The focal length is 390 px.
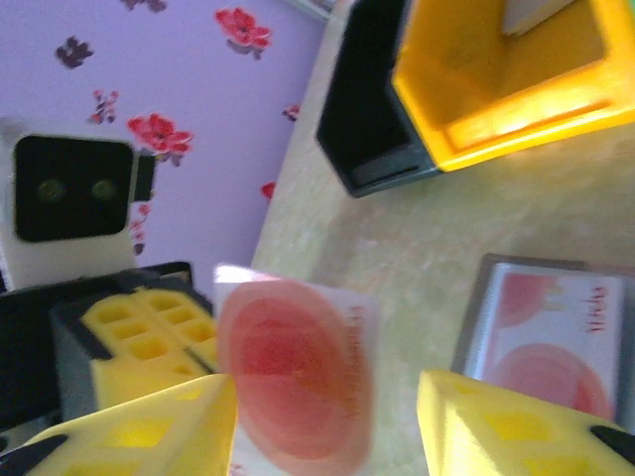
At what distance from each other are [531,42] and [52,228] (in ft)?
0.94

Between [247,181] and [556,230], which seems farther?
[247,181]

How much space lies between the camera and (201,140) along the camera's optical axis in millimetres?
755

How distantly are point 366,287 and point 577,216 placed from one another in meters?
0.19

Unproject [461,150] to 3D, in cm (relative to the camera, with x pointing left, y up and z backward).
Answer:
(-8.5, 5.3, -23.2)

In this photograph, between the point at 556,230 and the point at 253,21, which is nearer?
the point at 556,230

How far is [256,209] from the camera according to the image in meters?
0.80

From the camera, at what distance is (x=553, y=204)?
8.11 inches

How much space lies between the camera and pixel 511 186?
0.770 ft

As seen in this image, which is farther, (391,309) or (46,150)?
(391,309)

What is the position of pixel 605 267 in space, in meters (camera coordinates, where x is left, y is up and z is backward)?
(-0.130, -0.013, -0.174)

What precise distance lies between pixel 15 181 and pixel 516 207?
0.787 feet

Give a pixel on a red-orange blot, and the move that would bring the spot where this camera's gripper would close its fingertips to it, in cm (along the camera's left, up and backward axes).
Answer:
[298, 372], offset (0.7, 0.3, -0.3)

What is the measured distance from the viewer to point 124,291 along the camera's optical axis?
0.15 metres

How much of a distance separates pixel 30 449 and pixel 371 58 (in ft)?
1.25

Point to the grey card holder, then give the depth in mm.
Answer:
[492, 305], 208 mm

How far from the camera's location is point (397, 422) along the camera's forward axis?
26.0cm

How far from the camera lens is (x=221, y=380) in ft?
0.28

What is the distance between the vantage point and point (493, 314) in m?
0.20
